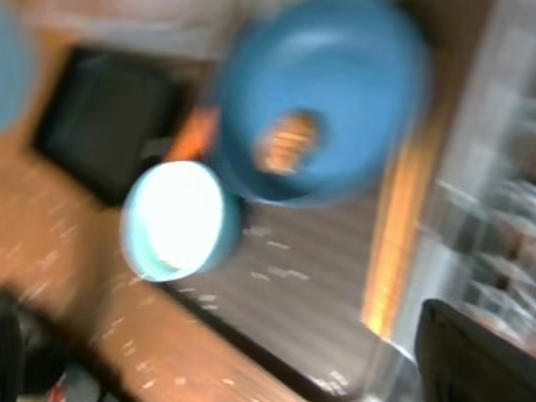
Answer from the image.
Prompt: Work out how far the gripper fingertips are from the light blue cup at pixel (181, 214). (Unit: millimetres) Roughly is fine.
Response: 401 millimeters

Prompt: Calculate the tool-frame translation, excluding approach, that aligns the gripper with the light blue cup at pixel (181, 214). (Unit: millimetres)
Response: left 47 millimeters and down 175 millimeters

